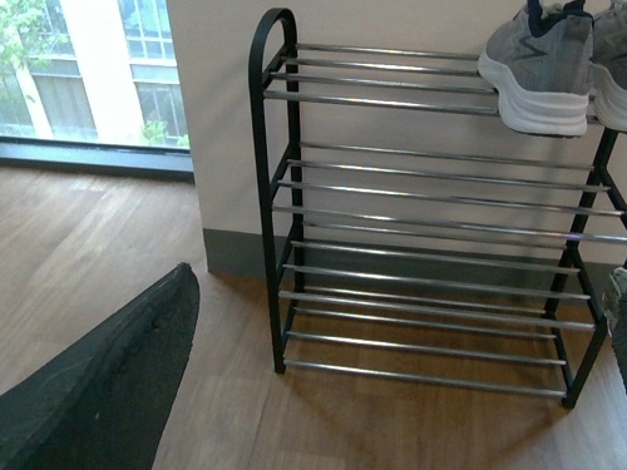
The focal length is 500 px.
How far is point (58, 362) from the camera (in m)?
0.071
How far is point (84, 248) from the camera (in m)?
1.115
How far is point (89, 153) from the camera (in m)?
1.381
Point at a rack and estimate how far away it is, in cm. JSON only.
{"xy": [475, 329], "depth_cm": 84.1}
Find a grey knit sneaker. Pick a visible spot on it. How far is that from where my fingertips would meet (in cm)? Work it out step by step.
Where the fingertips would meet: pixel (395, 281), depth ~ 10.2 cm
Grey knit sneaker: pixel (534, 59), depth ~ 45.7 cm
Forward = object depth - fingertip depth = 45.7 - 10.2 = 35.5 cm
Right of the fingertips ~ 15.9 cm
Down from the fingertips ~ -12.9 cm
Straight-line distance = sqrt(forward**2 + right**2 + down**2) = sqrt(35.5**2 + 15.9**2 + (-12.9)**2) = 41.0 cm
